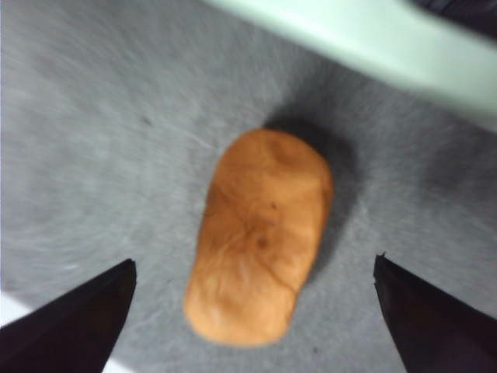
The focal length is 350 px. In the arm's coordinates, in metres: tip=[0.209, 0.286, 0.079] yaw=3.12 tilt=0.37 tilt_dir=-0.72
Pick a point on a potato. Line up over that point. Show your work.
Potato: at (258, 235)
Going straight down, the gripper lands at: (262, 263)
Error right in the image ≈ -0.002 m
Error up in the image ≈ 0.010 m
Image right, in the arm's axes = (cos(yaw), sin(yaw)) = (cos(3.12), sin(3.12)) = (-1.000, 0.022)
Image up, in the arm's axes = (-sin(yaw), cos(yaw)) = (-0.022, -1.000)
Move = error right · image right + error up · image up = -0.002 · (-1.000, 0.022) + 0.010 · (-0.022, -1.000) = (0.002, -0.010) m
New position = tip + move = (0.209, 0.286) + (0.002, -0.010) = (0.211, 0.276) m
Length of the move = √(0.002² + (-0.010)²) = 0.010 m
Lined up to begin with (within 0.02 m)? 0.010 < 0.02, so yes
